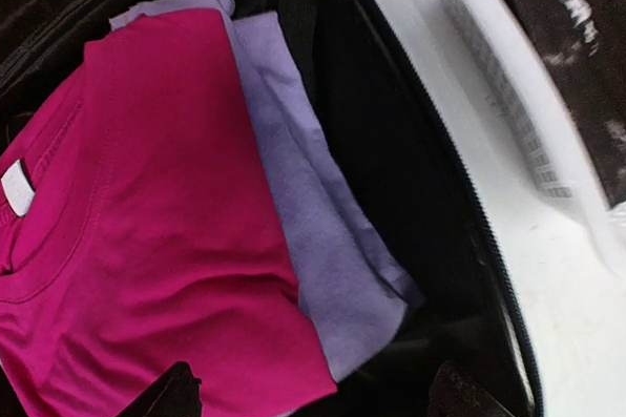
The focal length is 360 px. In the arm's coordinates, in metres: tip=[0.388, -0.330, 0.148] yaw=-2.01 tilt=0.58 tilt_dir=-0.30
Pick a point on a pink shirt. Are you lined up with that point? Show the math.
Pink shirt: pixel (144, 263)
Going straight down, the gripper lands at: (330, 328)
Error right in the picture ≈ -0.081 m
Error up in the picture ≈ 0.031 m
Picture right, in the arm's axes = (cos(yaw), sin(yaw)) = (cos(-2.01), sin(-2.01)) = (-0.425, -0.905)
Picture up, in the arm's axes = (-sin(yaw), cos(yaw)) = (0.905, -0.425)
Move = error right × picture right + error up × picture up = -0.081 × (-0.425, -0.905) + 0.031 × (0.905, -0.425) = (0.062, 0.060) m
Goal = tip + move = (0.388, -0.330) + (0.062, 0.060) = (0.450, -0.270) m
Length of the move = √(0.062² + 0.060²) = 0.086 m
Lined up (within 0.02 m)? 0.086 ≥ 0.02, so no
